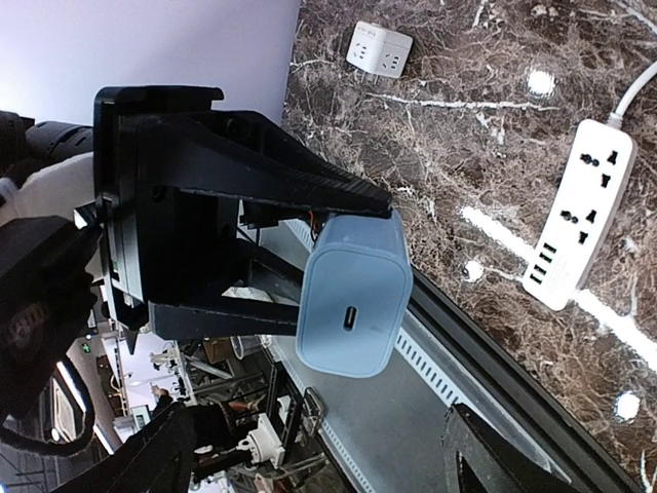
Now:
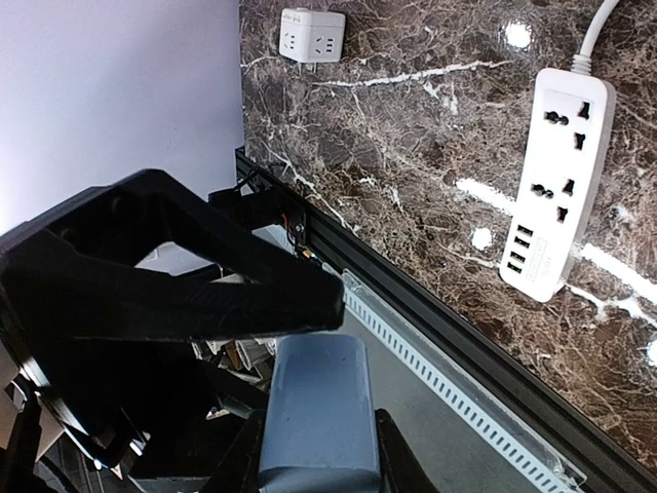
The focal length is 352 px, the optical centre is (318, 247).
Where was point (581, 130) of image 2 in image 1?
[608, 173]
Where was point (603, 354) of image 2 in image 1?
[599, 364]
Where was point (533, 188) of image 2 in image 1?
[562, 213]
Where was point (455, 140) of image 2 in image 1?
[496, 165]
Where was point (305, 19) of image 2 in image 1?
[380, 34]
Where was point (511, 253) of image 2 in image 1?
[535, 266]
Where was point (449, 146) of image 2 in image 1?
[490, 170]
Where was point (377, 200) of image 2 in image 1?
[412, 209]
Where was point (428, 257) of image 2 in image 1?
[453, 265]
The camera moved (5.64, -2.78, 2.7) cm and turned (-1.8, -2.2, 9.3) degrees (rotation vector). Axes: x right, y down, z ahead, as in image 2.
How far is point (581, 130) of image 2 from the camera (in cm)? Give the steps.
In image 1: (608, 173)
Lens distortion: too large to triangulate
Depth ≈ 16.1 cm
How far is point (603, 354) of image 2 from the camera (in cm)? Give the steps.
In image 1: (599, 364)
Lens distortion: too large to triangulate
Depth ≈ 20.3 cm
